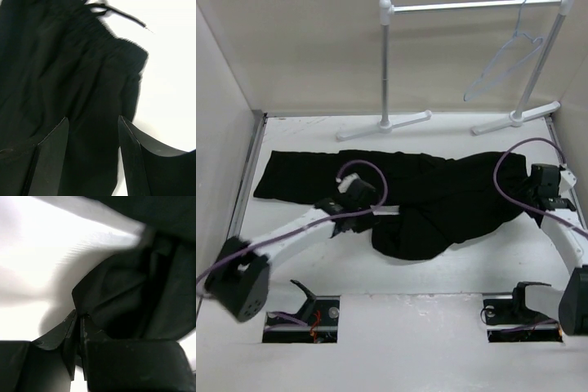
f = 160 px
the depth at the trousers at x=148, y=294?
Approximately 205 mm
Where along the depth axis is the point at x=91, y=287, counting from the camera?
Approximately 162 mm
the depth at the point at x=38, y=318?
Approximately 178 mm
